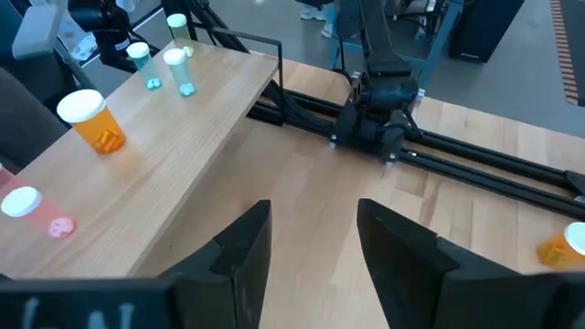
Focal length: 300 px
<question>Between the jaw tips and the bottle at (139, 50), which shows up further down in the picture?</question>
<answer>the jaw tips</answer>
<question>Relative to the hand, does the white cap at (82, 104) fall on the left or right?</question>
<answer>left</answer>
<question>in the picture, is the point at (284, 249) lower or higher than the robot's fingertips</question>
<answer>lower</answer>
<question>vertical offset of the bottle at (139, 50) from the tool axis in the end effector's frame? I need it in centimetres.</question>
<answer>5.7 centimetres up</answer>
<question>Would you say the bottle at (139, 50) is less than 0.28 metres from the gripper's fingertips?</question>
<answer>nope</answer>
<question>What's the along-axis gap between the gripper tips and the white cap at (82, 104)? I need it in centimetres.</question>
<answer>roughly 22.3 centimetres</answer>
